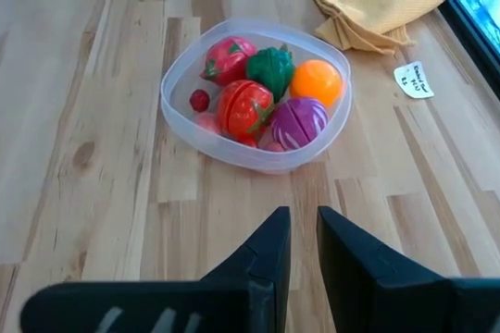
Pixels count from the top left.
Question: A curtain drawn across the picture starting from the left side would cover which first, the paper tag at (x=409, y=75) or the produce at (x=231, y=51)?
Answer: The produce

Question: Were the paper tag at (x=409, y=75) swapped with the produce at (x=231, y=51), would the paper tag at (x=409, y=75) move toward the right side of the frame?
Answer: No

